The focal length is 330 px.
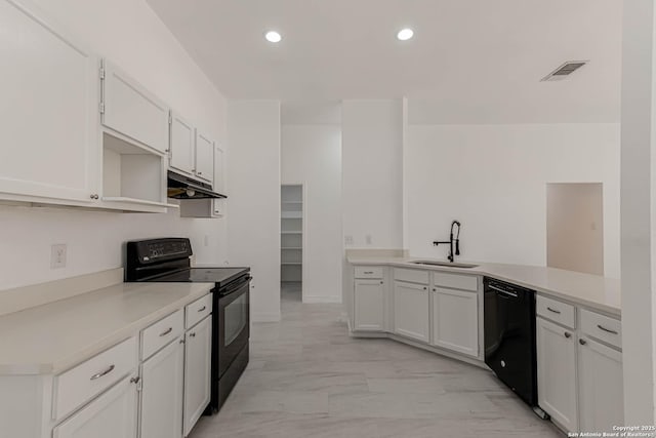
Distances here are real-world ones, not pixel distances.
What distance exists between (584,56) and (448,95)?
56.2 inches

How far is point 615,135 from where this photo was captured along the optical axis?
5.45 metres

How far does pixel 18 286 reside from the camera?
58.2 inches

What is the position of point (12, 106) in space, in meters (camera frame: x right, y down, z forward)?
(-1.09, -0.39, 1.14)

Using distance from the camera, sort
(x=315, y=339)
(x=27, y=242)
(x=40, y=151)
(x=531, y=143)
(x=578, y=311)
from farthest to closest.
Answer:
(x=531, y=143) → (x=315, y=339) → (x=578, y=311) → (x=27, y=242) → (x=40, y=151)

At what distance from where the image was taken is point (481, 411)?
7.50 feet

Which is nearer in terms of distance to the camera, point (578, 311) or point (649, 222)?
point (649, 222)

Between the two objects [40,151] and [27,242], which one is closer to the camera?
[40,151]

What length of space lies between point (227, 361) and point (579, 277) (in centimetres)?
268

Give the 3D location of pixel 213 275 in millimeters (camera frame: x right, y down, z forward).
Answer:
(-902, 445, 2611)

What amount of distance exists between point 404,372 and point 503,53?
318 centimetres

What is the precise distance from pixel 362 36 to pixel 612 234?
5.36m

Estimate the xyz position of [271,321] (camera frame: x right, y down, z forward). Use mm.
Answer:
(-760, 1369, 4418)

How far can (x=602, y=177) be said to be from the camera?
549 centimetres

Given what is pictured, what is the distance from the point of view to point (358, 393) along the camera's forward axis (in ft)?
8.38

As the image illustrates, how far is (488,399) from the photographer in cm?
245

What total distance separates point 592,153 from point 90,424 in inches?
276

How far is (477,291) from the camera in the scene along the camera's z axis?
296cm

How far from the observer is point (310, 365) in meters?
3.05

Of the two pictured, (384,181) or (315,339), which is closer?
(315,339)

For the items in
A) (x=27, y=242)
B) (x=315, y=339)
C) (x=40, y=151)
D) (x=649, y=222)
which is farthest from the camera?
(x=315, y=339)

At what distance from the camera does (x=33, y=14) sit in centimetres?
121

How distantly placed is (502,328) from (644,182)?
6.56 ft
